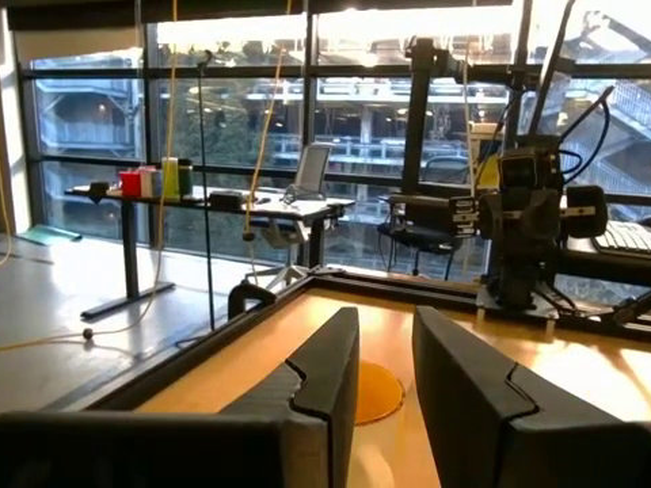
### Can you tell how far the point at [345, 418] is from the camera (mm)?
71 mm

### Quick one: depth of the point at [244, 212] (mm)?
2079 mm

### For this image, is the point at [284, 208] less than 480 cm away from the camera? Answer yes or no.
yes

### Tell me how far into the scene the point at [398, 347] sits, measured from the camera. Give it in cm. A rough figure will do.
60 cm

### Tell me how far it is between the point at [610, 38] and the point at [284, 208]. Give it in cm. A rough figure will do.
237 cm

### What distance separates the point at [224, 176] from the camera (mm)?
3528 mm

